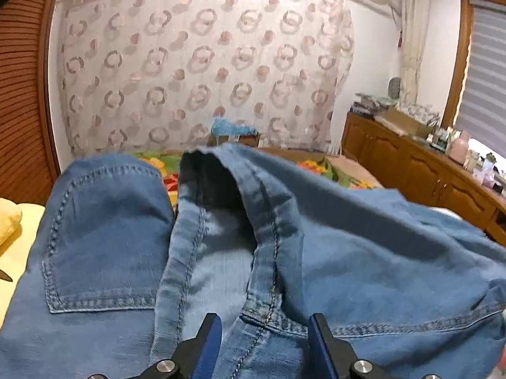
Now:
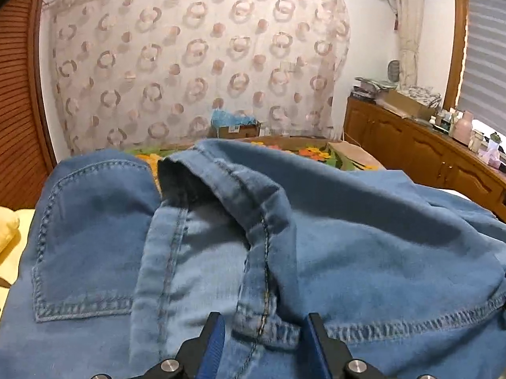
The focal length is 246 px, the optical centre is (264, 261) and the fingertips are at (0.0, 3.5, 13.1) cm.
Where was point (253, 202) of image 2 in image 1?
[267, 204]
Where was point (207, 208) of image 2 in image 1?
[221, 212]
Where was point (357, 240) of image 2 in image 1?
[354, 252]
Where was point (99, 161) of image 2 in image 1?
[112, 164]
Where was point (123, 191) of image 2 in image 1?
[137, 195]
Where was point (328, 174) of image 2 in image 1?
[330, 188]
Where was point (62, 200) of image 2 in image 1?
[76, 199]
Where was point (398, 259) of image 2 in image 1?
[389, 271]
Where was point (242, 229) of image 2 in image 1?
[251, 230]
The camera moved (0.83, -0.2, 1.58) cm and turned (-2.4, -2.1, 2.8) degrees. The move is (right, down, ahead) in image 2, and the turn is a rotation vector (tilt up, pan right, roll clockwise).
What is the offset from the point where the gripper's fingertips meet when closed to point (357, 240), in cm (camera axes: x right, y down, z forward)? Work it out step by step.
In image 1: (354, 252)
Lens distortion: small
With the camera's turn undone = (354, 252) rotated by (2.4, 2.1, -2.8) degrees = (364, 237)
Shift in x = 364 − 357 = 7 px, too small to triangulate
Depth ≈ 14.8 cm
Right of the camera ≈ 5.9 cm
Down from the camera ≈ -1.3 cm
Offset = (right, down, depth) − fingertips = (5.9, -1.3, 14.8) − (0.0, 3.5, 13.1) = (5.9, -4.8, 1.7) cm
Between the fingers? no
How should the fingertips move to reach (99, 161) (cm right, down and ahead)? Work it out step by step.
In image 1: (112, 164)
Lens distortion: too large to triangulate
Depth ≈ 15.5 cm
Right of the camera ≈ -13.5 cm
Down from the camera ≈ -8.2 cm
Offset = (right, down, depth) − fingertips = (-13.5, -8.2, 15.5) − (0.0, 3.5, 13.1) = (-13.5, -11.7, 2.4) cm
Between the fingers? no
